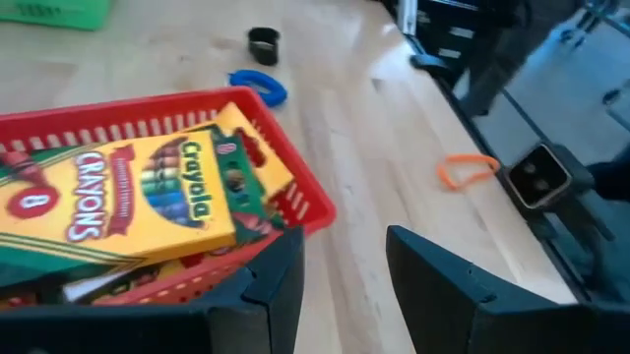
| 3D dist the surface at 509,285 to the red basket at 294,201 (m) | 0.126 |
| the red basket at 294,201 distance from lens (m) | 0.179 |
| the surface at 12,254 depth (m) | 0.122 |
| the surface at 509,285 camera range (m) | 0.064 |
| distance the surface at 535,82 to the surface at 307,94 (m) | 3.047 |
